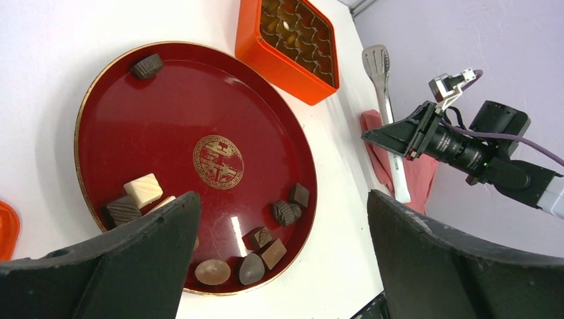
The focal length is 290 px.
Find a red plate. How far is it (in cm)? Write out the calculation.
Pixel: (161, 125)
Opposite edges: (90, 87), (304, 241)
Size in the image = sqrt((304 - 90)^2 + (241 - 87)^2) = 264 px
Real size ≈ 29.0 cm
Depth = focal length * real size / size in the image = 290 * 29.0 / 264 = 31.9 cm
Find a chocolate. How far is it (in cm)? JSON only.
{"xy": [120, 209], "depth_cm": 24.7}
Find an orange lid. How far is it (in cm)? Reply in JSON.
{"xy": [8, 216], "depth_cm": 20.9}
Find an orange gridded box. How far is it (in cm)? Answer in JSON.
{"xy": [284, 46], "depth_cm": 46.5}
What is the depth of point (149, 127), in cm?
30.4
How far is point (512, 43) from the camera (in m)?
0.64
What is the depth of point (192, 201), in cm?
13.5
